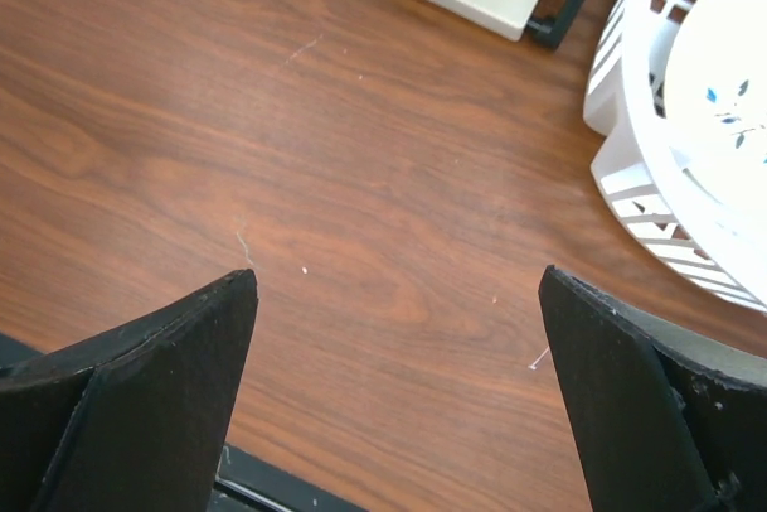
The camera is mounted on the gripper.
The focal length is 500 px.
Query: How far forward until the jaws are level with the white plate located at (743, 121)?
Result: 8.3in
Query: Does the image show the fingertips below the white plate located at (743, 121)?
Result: Yes
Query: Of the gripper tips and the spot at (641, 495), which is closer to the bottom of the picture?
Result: The spot at (641, 495)
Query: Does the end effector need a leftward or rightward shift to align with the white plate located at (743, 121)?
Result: Right
